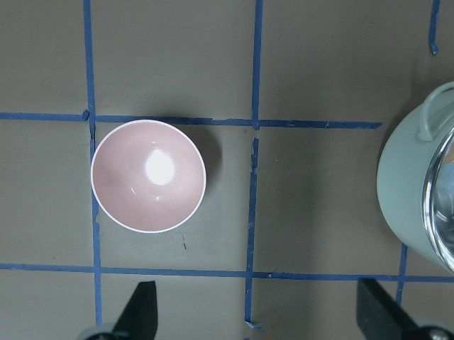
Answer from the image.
distance from fingertips to the bowl located at (149, 175) (cm)? Write numbers in words. -> Thirty-five centimetres.
